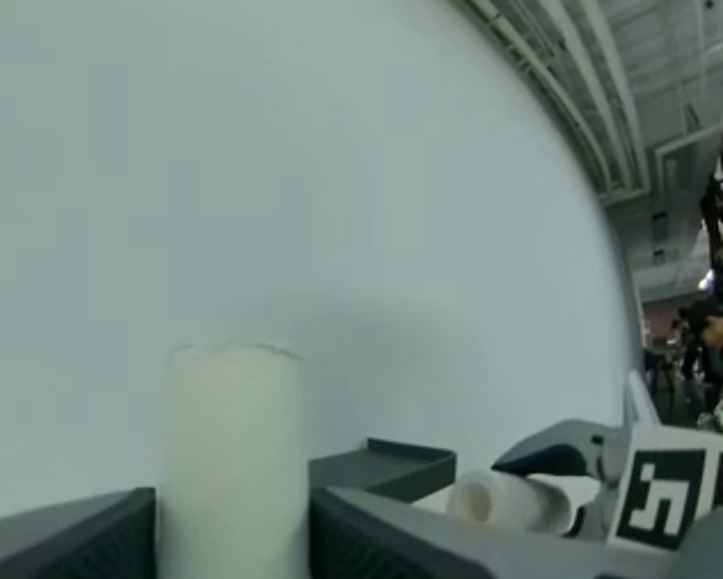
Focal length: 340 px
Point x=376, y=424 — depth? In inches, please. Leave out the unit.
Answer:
12
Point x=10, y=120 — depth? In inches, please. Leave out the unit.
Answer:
5
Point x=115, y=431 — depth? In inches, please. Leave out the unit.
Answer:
6
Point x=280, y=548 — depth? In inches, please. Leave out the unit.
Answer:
4
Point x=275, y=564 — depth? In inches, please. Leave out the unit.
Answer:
3
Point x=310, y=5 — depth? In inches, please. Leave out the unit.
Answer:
16
